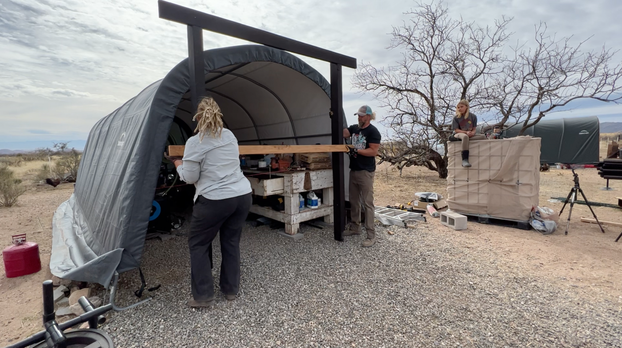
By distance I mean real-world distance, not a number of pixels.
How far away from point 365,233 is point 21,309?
460 centimetres

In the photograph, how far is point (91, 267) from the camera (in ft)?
9.46

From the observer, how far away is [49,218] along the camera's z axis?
7277 millimetres

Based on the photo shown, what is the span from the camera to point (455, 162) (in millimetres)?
6176

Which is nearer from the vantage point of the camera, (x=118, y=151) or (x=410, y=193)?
(x=118, y=151)

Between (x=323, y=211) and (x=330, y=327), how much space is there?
293cm

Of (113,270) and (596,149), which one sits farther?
(596,149)

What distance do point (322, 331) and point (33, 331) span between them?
108 inches

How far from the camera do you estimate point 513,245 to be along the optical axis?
4.64 m

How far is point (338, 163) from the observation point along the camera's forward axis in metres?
4.79

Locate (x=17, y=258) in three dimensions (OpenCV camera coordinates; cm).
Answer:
(-392, 113, 390)

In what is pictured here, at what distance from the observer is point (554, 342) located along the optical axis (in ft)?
7.73

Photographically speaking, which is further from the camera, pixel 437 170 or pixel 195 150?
pixel 437 170

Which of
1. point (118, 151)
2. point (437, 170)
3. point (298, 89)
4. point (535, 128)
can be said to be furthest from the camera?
point (535, 128)

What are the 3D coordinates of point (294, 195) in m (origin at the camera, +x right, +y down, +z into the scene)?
(-0.28, 0.37, 4.94)

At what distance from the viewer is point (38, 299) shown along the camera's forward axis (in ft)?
11.1

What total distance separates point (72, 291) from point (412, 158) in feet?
37.4

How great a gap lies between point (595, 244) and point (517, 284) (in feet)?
8.52

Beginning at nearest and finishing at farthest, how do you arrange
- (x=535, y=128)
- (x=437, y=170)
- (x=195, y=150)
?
(x=195, y=150)
(x=437, y=170)
(x=535, y=128)

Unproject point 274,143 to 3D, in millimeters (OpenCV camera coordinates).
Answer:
(-898, -755, 7258)

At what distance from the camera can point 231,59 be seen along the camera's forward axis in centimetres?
365

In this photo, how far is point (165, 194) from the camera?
18.8 feet

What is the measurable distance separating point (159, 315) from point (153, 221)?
9.88ft
